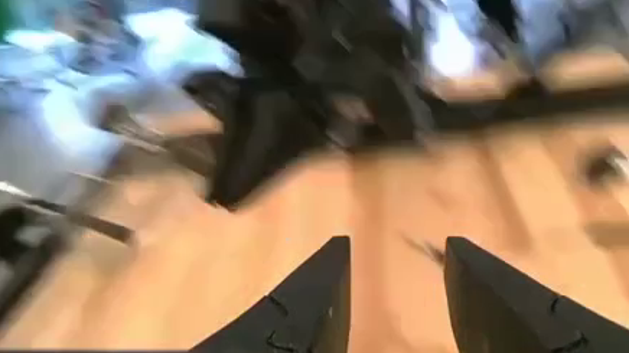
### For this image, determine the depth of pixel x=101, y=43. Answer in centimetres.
392.4 centimetres

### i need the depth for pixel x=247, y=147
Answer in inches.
11.6 inches

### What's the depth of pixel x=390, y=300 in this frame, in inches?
14.9 inches

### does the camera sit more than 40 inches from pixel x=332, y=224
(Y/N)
N

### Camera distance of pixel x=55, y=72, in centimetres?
398.1 centimetres

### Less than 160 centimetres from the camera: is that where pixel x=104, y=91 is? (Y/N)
N

